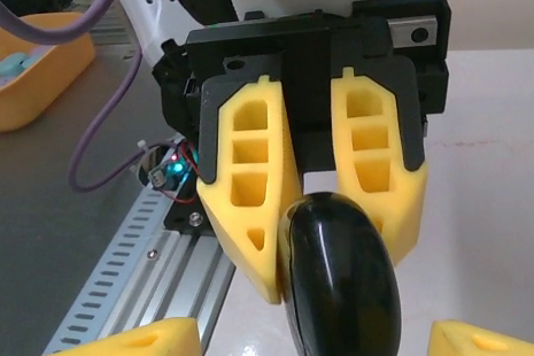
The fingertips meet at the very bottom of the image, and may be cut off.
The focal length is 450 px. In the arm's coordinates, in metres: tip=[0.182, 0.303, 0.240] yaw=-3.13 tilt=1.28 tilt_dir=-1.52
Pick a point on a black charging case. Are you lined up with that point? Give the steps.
Black charging case: pixel (342, 295)
Where the gripper would land if lowered vertically: (314, 340)
Error right in the picture ≈ 0.007 m
Error up in the picture ≈ 0.006 m
Picture right, in the arm's axes = (cos(yaw), sin(yaw)) = (cos(-3.13), sin(-3.13)) = (-1.000, -0.012)
Picture up, in the arm's axes = (-sin(yaw), cos(yaw)) = (0.012, -1.000)
Move = error right · picture right + error up · picture up = 0.007 · (-1.000, -0.012) + 0.006 · (0.012, -1.000) = (-0.007, -0.006) m
Target = tip + move = (0.182, 0.303) + (-0.007, -0.006) = (0.175, 0.297) m
Distance to move = √((-0.007)² + (-0.006)²) = 0.009 m
Lined up (within 0.02 m)? 0.009 < 0.02, so yes
